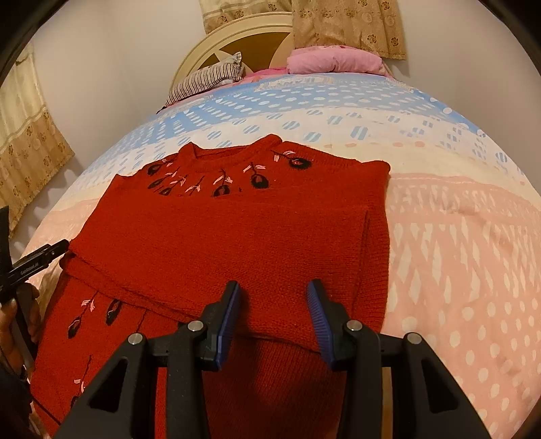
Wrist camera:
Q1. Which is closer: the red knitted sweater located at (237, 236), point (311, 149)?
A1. red knitted sweater located at (237, 236)

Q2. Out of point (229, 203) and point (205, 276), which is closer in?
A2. point (205, 276)

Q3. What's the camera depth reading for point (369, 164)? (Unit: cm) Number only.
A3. 17.5

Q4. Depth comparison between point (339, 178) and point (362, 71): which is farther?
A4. point (362, 71)

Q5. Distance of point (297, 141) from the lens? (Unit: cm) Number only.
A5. 26.5

